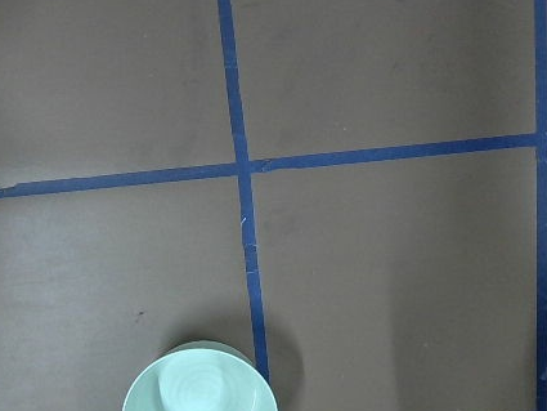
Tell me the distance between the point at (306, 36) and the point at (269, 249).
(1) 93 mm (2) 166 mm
2
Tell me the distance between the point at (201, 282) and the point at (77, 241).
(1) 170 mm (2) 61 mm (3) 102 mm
3
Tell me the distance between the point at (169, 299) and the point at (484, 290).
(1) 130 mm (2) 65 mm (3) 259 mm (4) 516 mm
3
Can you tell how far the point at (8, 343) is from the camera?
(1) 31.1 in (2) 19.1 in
2
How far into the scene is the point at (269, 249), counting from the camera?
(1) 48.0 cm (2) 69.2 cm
1
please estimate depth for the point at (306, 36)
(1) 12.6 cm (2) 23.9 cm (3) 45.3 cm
3
